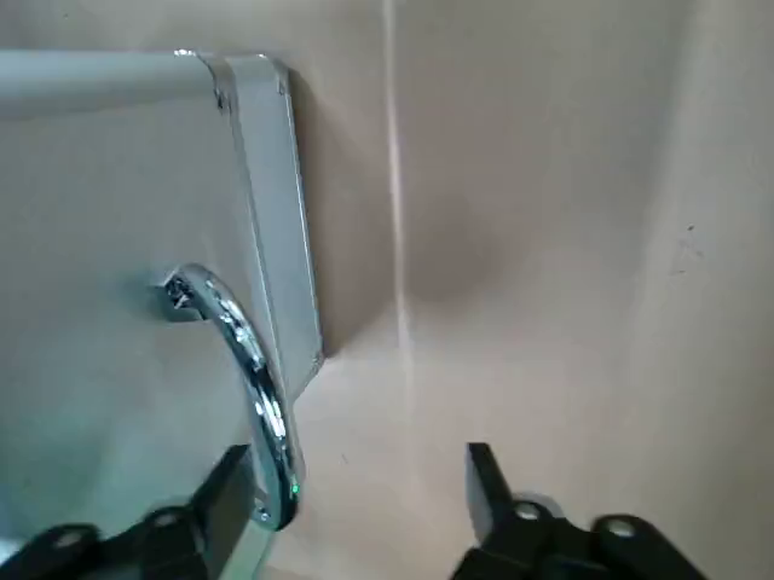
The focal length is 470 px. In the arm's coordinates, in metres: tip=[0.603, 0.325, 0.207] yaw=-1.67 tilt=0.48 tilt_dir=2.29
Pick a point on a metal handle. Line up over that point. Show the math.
Metal handle: at (197, 295)
Going straight down, the gripper lands at: (473, 247)
Error right in the picture ≈ -0.081 m
Error up in the picture ≈ 0.034 m (measured in the arm's xy plane; from this camera angle, the point appears below the landing spot)
Picture right, in the arm's axes = (cos(yaw), sin(yaw)) = (cos(-1.67), sin(-1.67)) = (-0.099, -0.995)
Picture up, in the arm's axes = (-sin(yaw), cos(yaw)) = (0.995, -0.099)
Move = error right × picture right + error up × picture up = -0.081 × (-0.099, -0.995) + 0.034 × (0.995, -0.099) = (0.042, 0.077) m
Target = tip + move = (0.603, 0.325) + (0.042, 0.077) = (0.645, 0.402) m
Distance to move = √(0.042² + 0.077²) = 0.088 m
Lined up already (within 0.02 m)? 0.088 ≥ 0.02, so no
